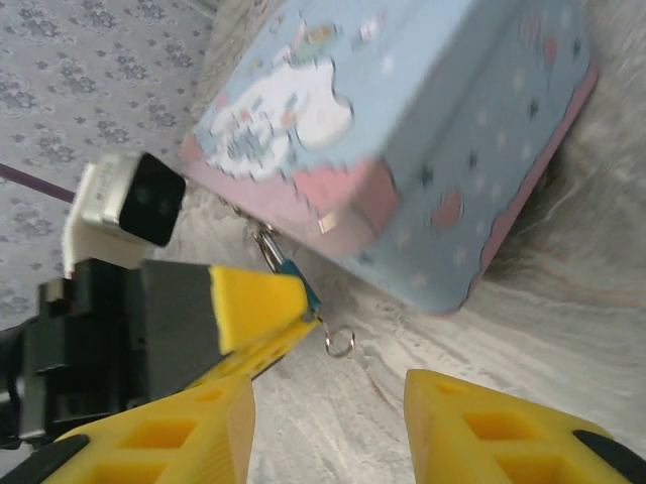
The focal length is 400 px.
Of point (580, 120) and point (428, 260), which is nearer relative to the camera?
point (428, 260)

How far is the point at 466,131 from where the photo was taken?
0.118m

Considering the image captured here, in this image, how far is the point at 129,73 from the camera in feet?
2.143

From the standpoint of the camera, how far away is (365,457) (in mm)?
203

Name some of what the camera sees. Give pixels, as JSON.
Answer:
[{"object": "thin wire ring", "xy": [340, 344]}]

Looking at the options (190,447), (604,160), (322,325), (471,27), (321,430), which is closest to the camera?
(190,447)

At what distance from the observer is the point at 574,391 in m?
0.138

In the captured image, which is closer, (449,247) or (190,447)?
(190,447)

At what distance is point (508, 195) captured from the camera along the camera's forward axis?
0.456ft

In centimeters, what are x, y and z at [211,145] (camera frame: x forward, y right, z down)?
(20.0, -5.7, -4.9)

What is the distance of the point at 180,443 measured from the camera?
2.88 inches

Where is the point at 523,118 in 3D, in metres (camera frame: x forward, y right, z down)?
(0.132, 0.067, -0.042)

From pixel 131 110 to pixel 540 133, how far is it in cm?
67.8

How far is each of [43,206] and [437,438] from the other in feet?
2.233

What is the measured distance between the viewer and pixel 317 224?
10.6 centimetres

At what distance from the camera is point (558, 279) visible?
151 millimetres

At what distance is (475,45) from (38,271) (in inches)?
26.31
